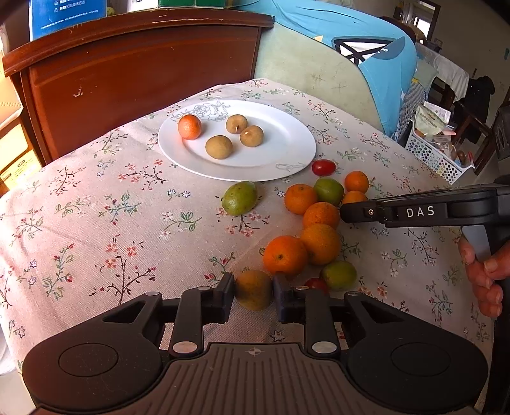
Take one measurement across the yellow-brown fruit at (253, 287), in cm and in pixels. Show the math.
Actual size ≈ 2.8 cm
Edge pixels: (253, 269), (253, 311)
Size in the image = 311 - 269 = 42 px
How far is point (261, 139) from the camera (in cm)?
28.2
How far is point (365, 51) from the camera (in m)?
0.312
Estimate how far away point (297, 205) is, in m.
0.219
